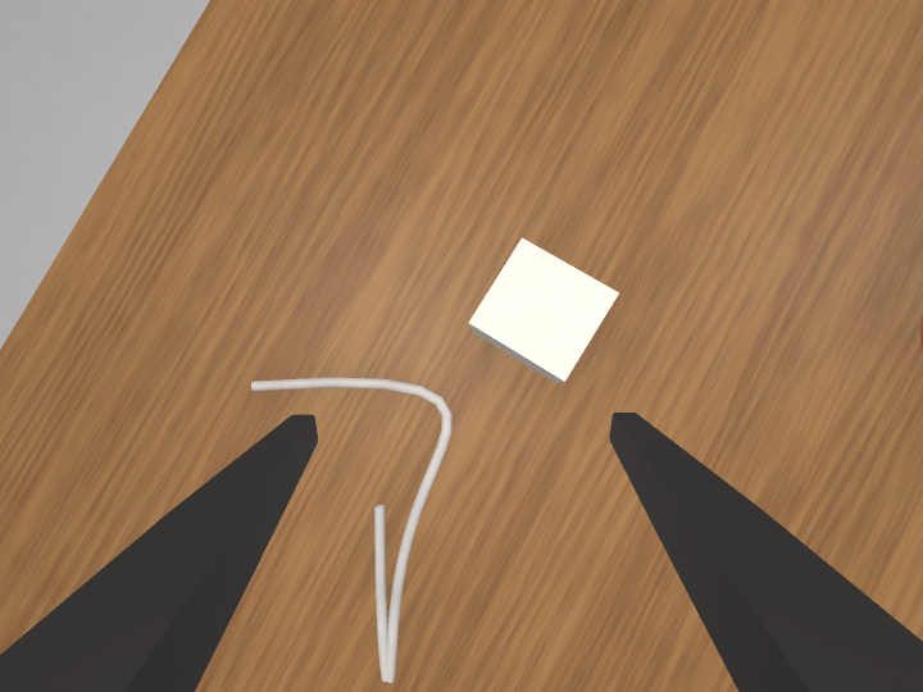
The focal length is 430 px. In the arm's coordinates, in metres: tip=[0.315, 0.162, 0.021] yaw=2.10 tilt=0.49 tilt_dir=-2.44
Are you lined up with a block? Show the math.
Block: pixel (542, 312)
Spot straight below the gripper: (482, 408)
Error right in the image ≈ 0.030 m
Error up in the image ≈ 0.045 m
Image right, in the arm's axes = (cos(yaw), sin(yaw)) = (cos(2.10), sin(2.10)) = (-0.505, 0.863)
Image up, in the arm's axes = (-sin(yaw), cos(yaw)) = (-0.863, -0.505)
Move = error right × image right + error up × image up = 0.030 × (-0.505, 0.863) + 0.045 × (-0.863, -0.505) = (-0.054, 0.003) m
New position = tip + move = (0.315, 0.162) + (-0.054, 0.003) = (0.261, 0.165) m
Distance to move = √((-0.054)² + 0.003²) = 0.054 m
Lined up (within 0.02 m)? 0.054 ≥ 0.02, so no
